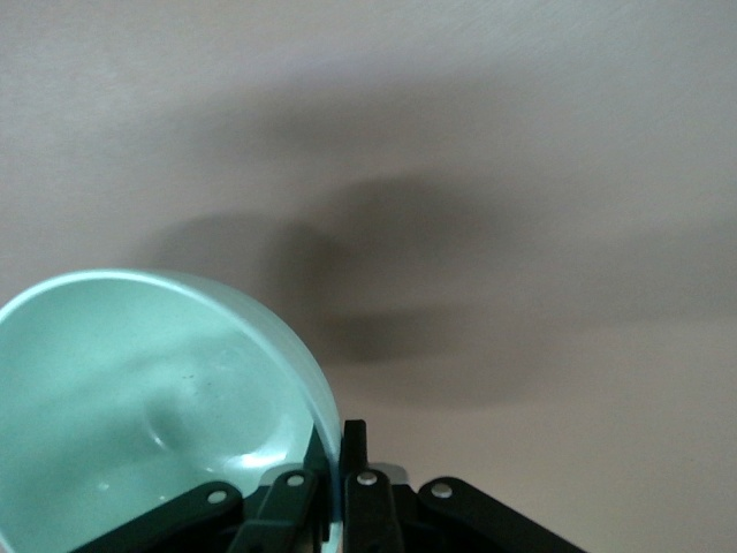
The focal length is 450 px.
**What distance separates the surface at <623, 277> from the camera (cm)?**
20.2 cm

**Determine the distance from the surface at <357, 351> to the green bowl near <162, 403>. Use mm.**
99 mm

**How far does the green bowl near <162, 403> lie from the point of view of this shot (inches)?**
7.7 in

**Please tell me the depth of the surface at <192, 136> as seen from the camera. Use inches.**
8.0 in

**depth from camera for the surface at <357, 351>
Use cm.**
24.4 cm

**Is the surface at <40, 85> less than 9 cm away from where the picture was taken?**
no

